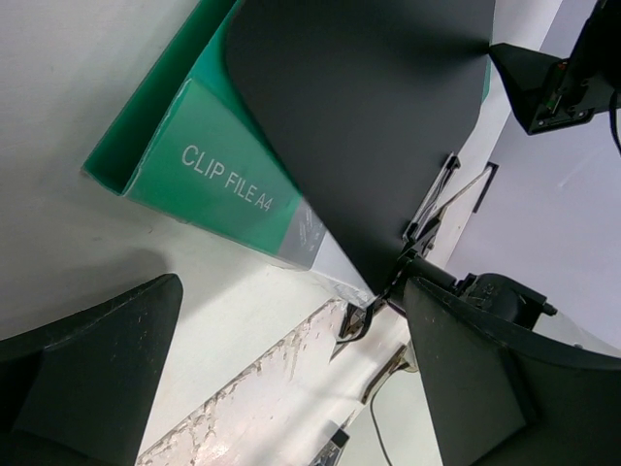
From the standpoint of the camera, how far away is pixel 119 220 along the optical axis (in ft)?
0.406

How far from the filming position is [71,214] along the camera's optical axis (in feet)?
0.361

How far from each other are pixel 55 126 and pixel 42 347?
5.5cm

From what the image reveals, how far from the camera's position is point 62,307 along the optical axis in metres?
0.123

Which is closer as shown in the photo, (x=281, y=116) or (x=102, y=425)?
(x=102, y=425)

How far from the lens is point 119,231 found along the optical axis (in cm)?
12.6

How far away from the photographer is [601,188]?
1.722 feet

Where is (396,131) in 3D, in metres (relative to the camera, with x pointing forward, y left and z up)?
(0.230, -0.055, 0.066)

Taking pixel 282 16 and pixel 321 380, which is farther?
pixel 321 380

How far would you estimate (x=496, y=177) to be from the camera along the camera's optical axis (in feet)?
2.002

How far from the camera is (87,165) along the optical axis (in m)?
0.105

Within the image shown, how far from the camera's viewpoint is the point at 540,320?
13.22 inches

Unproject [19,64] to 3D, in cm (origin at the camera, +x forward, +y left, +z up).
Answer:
(8.4, 6.4, 3.9)

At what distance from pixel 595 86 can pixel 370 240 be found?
0.566ft

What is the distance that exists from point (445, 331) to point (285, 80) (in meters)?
0.094

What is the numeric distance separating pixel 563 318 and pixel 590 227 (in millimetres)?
304

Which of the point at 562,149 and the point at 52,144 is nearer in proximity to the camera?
the point at 52,144

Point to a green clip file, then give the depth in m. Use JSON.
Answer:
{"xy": [224, 179], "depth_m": 0.125}
